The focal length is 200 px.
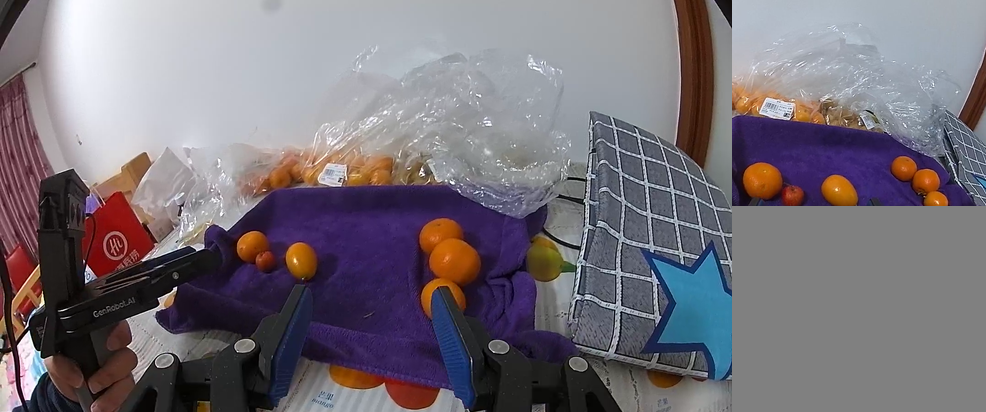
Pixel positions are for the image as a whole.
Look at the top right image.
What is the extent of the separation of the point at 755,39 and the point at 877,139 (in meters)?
0.313

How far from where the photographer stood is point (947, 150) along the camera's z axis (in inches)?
17.01

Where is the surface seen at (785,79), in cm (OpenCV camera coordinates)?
(-14.0, -5.0, 37.8)

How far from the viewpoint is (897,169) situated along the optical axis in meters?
0.296

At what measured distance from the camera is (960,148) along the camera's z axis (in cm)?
43.3

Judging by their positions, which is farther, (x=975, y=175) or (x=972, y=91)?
(x=972, y=91)

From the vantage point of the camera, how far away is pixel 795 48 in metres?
0.398

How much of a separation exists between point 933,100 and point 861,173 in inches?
8.45

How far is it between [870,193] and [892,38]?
38.6 centimetres

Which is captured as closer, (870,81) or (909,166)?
(909,166)

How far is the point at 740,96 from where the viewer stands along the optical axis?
1.074ft

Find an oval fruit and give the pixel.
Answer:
[839, 192]

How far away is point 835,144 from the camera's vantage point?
12.39 inches

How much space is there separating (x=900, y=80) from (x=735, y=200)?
34.2 cm

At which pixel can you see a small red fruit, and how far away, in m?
[791,196], 0.171 m

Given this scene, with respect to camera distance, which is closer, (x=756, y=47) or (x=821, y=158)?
(x=821, y=158)

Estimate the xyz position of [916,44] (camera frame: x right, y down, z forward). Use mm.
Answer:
(161, -165, 532)

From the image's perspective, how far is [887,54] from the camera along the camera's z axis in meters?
0.510

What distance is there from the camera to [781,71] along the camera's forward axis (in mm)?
379
